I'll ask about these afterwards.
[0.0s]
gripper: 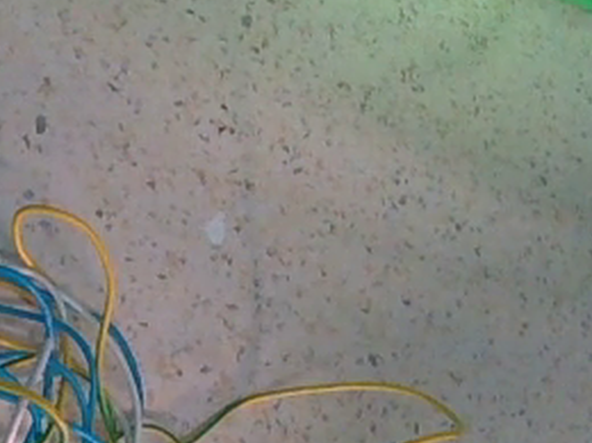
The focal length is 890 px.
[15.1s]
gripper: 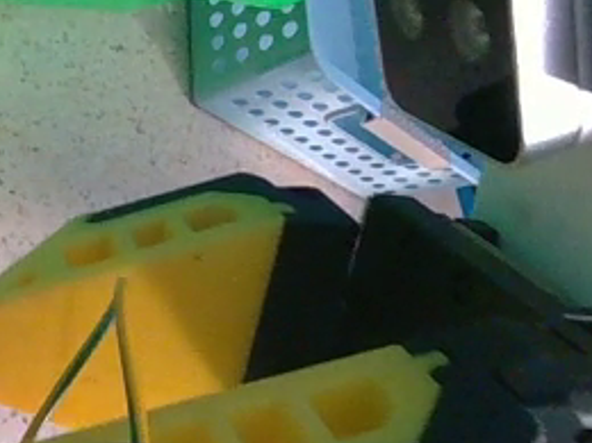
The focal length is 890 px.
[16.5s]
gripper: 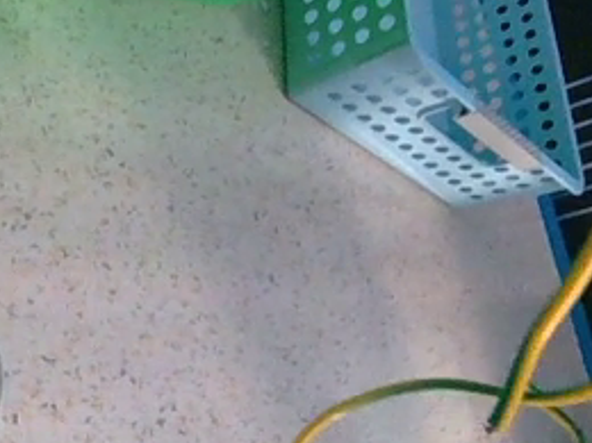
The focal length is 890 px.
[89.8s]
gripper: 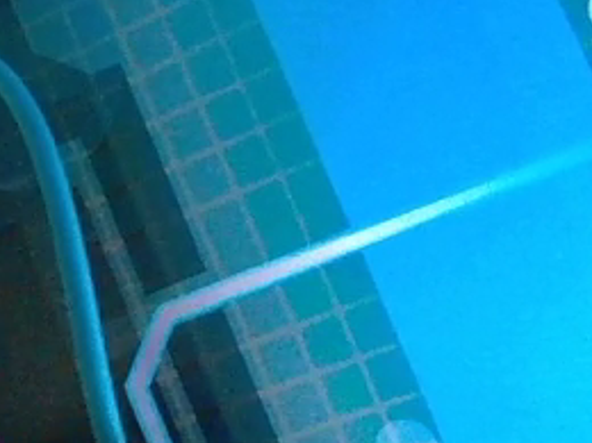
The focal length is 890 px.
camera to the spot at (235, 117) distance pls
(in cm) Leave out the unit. 66.4
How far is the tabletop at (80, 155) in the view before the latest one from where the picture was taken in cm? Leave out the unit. 35.6
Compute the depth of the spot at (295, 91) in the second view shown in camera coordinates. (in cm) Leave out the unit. 46.7
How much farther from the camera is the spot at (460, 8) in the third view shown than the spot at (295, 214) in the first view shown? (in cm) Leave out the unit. 40.7
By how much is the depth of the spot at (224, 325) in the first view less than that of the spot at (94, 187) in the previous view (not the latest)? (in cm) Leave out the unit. 9.3
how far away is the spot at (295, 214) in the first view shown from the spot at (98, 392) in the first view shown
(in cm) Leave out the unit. 9.2
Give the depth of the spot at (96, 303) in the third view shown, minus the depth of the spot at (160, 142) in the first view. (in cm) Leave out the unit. 8.3
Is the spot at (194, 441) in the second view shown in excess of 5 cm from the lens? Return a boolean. true
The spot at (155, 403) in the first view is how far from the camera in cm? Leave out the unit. 24.5
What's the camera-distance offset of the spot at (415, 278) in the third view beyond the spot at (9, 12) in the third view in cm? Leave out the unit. 21.6
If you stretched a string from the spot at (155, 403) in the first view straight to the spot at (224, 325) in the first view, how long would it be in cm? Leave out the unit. 3.2
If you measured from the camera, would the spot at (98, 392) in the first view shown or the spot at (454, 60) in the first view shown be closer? spot at (98, 392) in the first view shown
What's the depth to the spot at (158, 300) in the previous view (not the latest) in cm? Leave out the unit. 37.0
